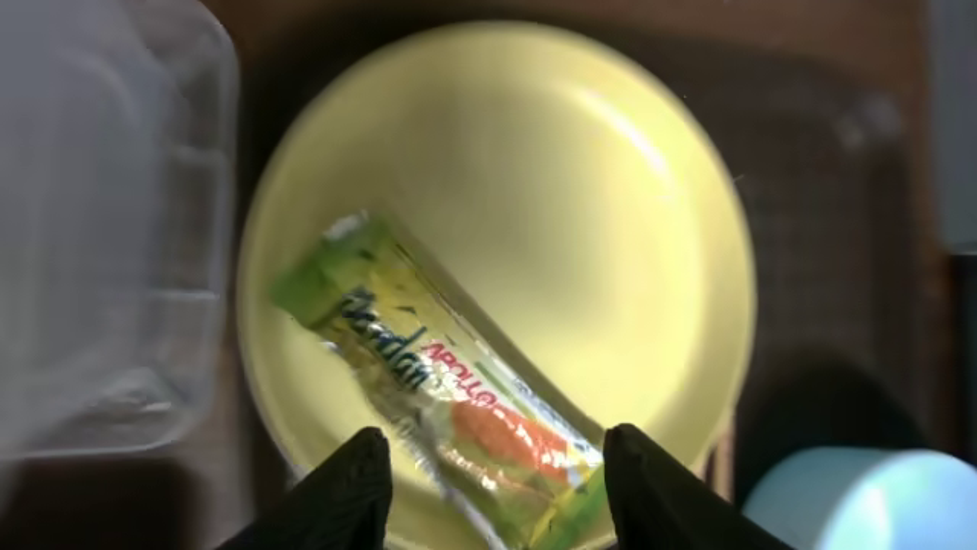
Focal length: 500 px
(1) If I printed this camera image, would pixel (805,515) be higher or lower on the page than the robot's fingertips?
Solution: lower
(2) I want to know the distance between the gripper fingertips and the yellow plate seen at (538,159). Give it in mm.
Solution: 126 mm
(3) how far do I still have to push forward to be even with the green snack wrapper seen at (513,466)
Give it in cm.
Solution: 5.8 cm
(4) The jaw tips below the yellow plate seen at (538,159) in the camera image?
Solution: yes
